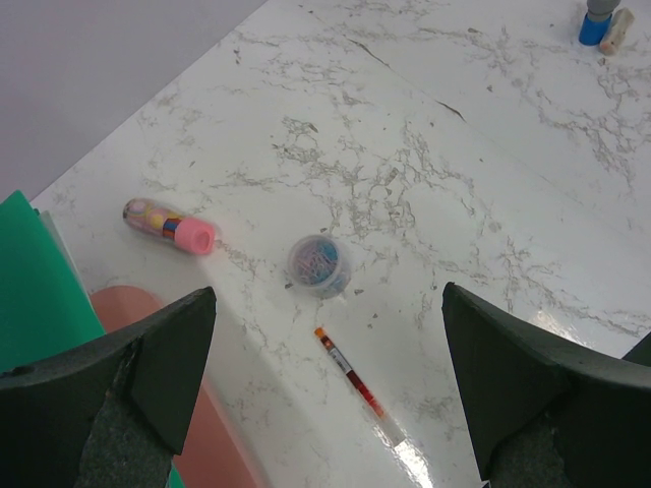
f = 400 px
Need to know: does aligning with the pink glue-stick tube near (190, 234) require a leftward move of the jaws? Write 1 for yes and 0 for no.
1

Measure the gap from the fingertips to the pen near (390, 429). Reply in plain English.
Right now, the pen near (390, 429) is 30.2 cm from the gripper tips.

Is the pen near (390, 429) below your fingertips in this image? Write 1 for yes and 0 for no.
1.

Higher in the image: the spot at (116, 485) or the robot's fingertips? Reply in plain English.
In the image, the robot's fingertips appear higher than the spot at (116, 485).

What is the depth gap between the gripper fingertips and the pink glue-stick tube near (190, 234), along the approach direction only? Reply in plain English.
Projected onto the approach axis, the distance from the fingertips to the pink glue-stick tube near (190, 234) comes to 24.2 cm.

